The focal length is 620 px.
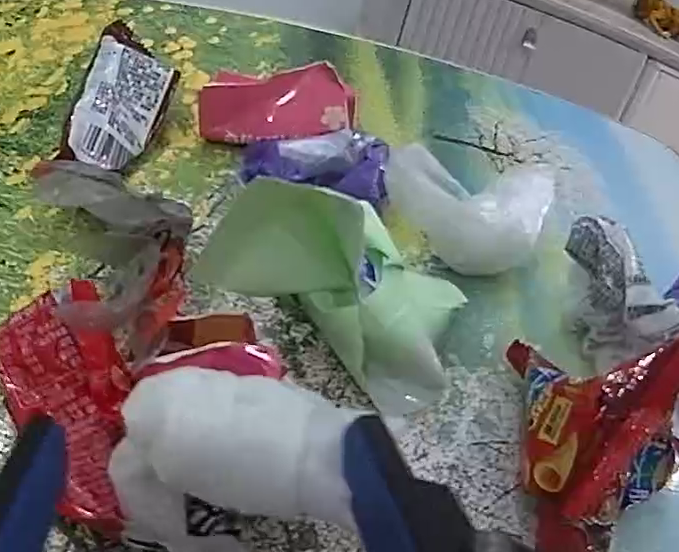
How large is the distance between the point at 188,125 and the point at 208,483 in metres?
0.22

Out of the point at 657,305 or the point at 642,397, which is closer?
the point at 642,397

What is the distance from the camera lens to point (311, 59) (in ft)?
1.29

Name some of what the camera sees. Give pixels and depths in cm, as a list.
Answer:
- white wad [225,443]: 11.9 cm

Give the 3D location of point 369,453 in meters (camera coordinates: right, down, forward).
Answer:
(0.006, 0.031, 0.104)

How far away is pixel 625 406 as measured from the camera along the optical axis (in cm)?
16.1

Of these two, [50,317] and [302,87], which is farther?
[302,87]

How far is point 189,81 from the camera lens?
330 millimetres

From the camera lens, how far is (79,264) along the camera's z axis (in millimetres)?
208

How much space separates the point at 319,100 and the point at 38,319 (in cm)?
16.6

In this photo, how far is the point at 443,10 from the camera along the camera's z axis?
1.16 m

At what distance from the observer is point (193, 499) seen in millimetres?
130

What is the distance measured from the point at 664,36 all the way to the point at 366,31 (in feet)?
2.50

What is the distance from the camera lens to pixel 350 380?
0.671ft

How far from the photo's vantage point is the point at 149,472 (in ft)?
0.42

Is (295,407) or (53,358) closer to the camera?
(295,407)

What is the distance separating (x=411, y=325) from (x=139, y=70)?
175 mm

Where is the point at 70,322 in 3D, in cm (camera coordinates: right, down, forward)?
(-7.1, 1.3, 15.3)
